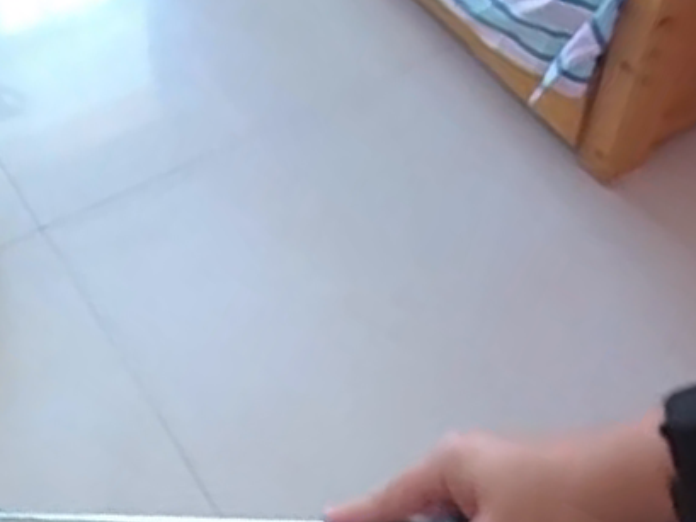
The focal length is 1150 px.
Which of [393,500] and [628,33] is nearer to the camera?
[393,500]

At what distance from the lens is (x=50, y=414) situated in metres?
1.607

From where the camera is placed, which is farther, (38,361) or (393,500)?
(38,361)

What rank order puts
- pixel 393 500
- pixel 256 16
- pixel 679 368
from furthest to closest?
pixel 256 16 → pixel 679 368 → pixel 393 500

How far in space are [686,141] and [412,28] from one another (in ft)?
1.785

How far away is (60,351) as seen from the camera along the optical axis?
1.647 metres

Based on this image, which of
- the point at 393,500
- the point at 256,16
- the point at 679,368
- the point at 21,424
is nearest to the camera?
the point at 393,500

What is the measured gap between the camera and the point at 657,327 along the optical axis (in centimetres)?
184.1

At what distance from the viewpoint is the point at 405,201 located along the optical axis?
199.2 centimetres

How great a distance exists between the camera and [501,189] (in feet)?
6.296

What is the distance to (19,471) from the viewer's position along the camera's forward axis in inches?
61.86

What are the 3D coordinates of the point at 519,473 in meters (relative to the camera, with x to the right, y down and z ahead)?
(0.071, 0.088, 0.484)

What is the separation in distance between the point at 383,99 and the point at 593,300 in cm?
51.9

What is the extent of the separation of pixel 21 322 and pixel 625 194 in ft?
3.081

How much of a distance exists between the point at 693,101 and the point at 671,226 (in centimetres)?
20.2

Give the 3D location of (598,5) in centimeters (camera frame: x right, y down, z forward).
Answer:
(33.8, -34.7, 162.7)

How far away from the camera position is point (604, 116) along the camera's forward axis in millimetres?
1751

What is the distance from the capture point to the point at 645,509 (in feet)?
1.538

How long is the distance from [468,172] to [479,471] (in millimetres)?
1492

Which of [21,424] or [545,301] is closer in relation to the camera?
[21,424]

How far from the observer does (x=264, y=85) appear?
252.3cm

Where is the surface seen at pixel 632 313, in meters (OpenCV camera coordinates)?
(0.439, 0.083, 1.845)

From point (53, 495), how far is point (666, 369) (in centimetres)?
95.6
